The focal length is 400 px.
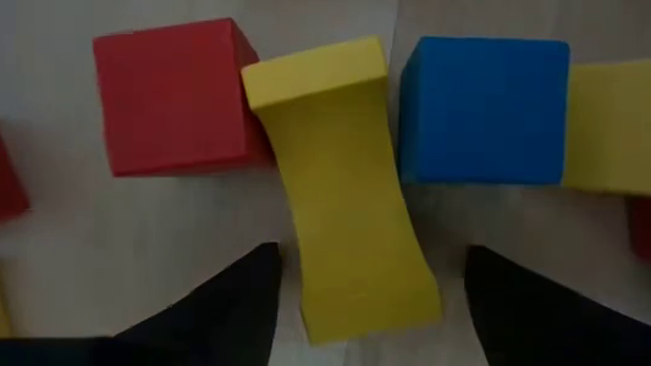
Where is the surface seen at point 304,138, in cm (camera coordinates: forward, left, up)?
(8.9, 0.5, 1.0)

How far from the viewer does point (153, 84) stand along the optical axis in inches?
3.16

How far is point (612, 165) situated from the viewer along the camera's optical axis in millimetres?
90

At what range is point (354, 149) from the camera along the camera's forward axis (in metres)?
0.09

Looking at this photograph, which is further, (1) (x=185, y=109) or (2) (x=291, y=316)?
(2) (x=291, y=316)

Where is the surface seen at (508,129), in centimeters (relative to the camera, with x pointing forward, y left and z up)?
(7.8, -3.7, 1.1)

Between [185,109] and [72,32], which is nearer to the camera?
[185,109]

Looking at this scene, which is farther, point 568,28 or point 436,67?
point 568,28

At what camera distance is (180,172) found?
90mm

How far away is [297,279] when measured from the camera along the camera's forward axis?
0.364ft

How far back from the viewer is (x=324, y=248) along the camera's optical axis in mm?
89

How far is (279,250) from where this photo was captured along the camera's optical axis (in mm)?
105

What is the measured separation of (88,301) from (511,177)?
0.12 m

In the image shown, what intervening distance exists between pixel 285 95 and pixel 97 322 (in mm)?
88

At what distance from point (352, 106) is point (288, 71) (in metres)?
0.01

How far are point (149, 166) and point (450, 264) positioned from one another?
0.265 ft

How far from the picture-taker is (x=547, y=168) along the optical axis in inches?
3.10

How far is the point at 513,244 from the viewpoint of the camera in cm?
10.9

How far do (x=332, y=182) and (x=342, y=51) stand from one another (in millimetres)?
28

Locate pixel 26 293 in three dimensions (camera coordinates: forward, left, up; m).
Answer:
(0.113, 0.086, -0.032)

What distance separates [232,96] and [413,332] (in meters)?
0.08
